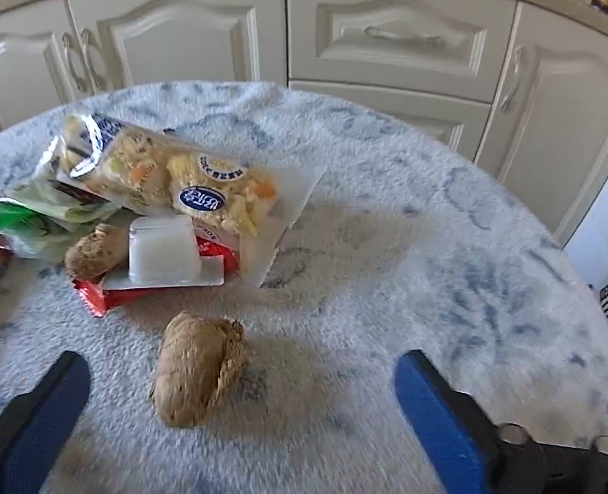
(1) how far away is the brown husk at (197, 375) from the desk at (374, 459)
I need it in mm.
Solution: 70 millimetres
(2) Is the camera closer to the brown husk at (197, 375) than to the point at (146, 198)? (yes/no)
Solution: yes
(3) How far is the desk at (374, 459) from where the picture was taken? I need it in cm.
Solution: 12.2 centimetres
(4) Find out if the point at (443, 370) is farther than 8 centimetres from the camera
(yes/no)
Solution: yes
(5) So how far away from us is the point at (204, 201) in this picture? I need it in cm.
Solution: 15.3 centimetres
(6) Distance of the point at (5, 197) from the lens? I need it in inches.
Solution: 6.5 inches
